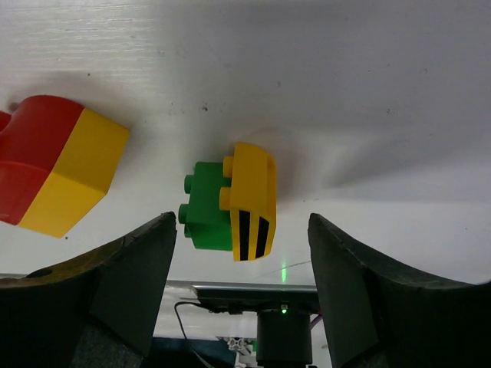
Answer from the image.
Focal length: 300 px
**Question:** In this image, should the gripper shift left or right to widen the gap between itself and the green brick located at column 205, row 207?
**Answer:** right

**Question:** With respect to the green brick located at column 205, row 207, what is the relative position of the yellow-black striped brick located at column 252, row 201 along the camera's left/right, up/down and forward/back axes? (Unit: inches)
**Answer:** 0.8 in right, 0.1 in up, 0.4 in back

